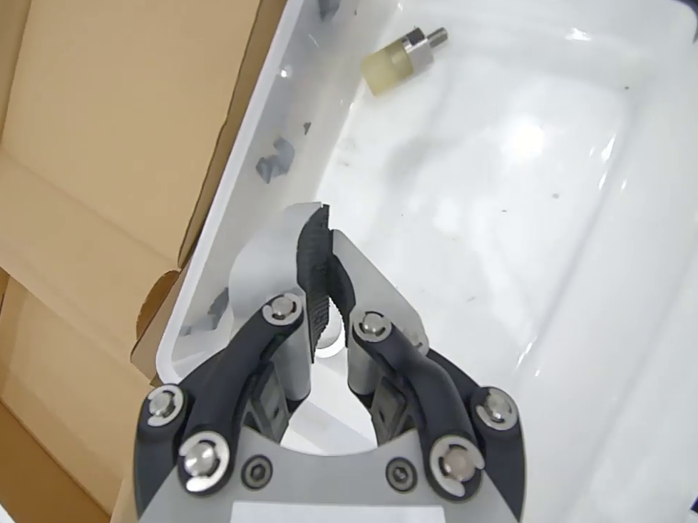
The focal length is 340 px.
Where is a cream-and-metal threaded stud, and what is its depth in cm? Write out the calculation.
Position in the image: (403, 59)
Edges: (365, 81), (447, 32)
Size in the image = sqrt((447 - 365)**2 + (81 - 32)**2) = 96 px
Physical size ~ 6.2 cm
Depth = focal length * physical size / size in the image = 340 * 6.2 / 96 = 22.0 cm
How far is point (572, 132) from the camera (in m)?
0.204
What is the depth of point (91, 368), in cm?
33.4
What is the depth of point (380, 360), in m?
0.080
